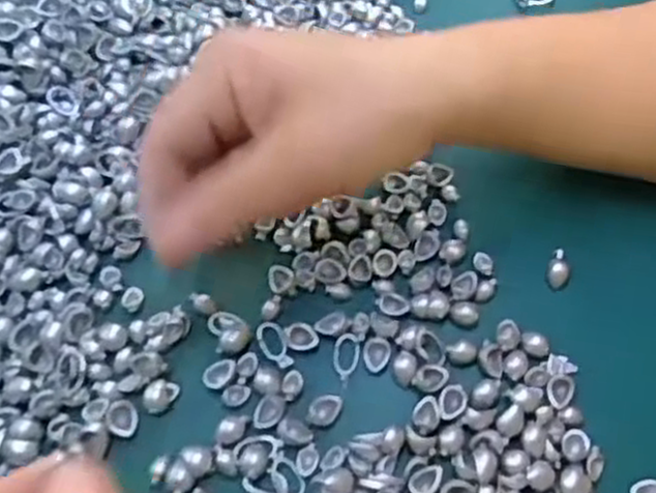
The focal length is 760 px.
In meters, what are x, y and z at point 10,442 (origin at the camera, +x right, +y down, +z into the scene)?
(-0.107, 0.065, 0.295)

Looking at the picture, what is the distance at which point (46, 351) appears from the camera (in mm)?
309

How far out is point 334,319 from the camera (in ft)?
1.008

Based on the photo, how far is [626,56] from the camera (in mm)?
267

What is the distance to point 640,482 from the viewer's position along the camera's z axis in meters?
0.271

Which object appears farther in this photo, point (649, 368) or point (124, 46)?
point (124, 46)

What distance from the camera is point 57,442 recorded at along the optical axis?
0.972 feet

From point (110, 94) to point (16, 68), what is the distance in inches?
1.52

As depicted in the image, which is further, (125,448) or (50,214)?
(50,214)

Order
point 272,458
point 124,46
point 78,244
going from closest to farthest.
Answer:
point 272,458, point 78,244, point 124,46

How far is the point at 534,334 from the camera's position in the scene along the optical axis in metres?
0.296

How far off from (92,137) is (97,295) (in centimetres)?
7.3

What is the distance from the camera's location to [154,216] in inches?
10.20

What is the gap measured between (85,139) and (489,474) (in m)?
0.218

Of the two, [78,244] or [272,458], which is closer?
[272,458]

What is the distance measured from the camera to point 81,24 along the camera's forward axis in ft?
1.187

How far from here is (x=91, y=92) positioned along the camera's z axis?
0.355 meters

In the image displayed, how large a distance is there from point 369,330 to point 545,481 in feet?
0.278

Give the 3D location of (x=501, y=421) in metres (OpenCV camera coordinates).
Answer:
(0.064, 0.063, 0.282)

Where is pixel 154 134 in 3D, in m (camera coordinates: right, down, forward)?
(-0.056, -0.038, 0.260)

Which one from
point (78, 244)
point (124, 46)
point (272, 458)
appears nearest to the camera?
point (272, 458)

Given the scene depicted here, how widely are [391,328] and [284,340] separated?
42 mm
